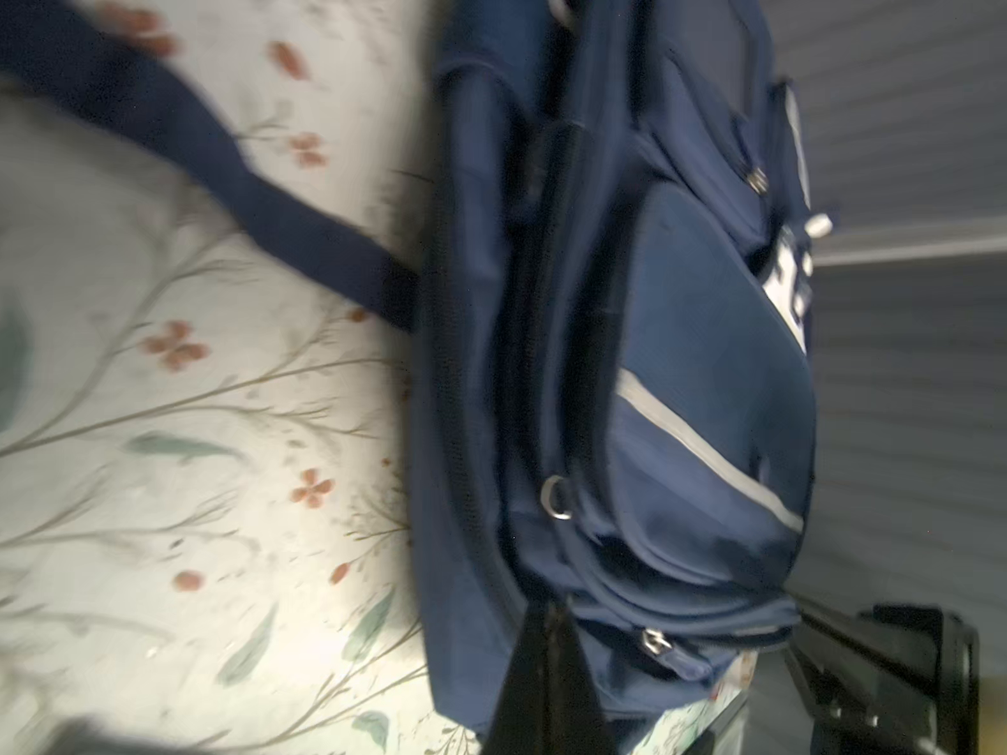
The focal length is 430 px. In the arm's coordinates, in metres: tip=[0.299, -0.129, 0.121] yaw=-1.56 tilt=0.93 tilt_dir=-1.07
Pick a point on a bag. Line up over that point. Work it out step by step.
Bag: at (614, 410)
Where the gripper would land: (321, 509)
Offset right in the picture ≈ 0.059 m
Offset up in the picture ≈ 0.036 m
Picture right, in the arm's axes = (cos(yaw), sin(yaw)) = (cos(-1.56), sin(-1.56)) = (0.011, -1.000)
Picture up, in the arm's axes = (-sin(yaw), cos(yaw)) = (1.000, 0.011)
Move = offset right * picture right + offset up * picture up = 0.059 * (0.011, -1.000) + 0.036 * (1.000, 0.011) = (0.037, -0.059) m
Goal = tip + move = (0.299, -0.129) + (0.037, -0.059) = (0.336, -0.188) m
Distance to move = sqrt(0.037^2 + (-0.059)^2) = 0.070 m
Lined up before the move (within 0.02 m)? 0.070 >= 0.02, so no
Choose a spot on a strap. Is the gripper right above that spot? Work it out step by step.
Strap: at (99, 78)
Where the gripper would land: (321, 509)
Offset right in the picture ≈ -0.053 m
Offset up in the picture ≈ 0.124 m
Picture right, in the arm's axes = (cos(yaw), sin(yaw)) = (cos(-1.56), sin(-1.56)) = (0.011, -1.000)
Picture up, in the arm's axes = (-sin(yaw), cos(yaw)) = (1.000, 0.011)
Move = offset right * picture right + offset up * picture up = -0.053 * (0.011, -1.000) + 0.124 * (1.000, 0.011) = (0.123, 0.054) m
Goal = tip + move = (0.299, -0.129) + (0.123, 0.054) = (0.422, -0.075) m
Distance to move = sqrt(0.123^2 + 0.054^2) = 0.134 m
Lined up (within 0.02 m)? 0.134 >= 0.02, so no
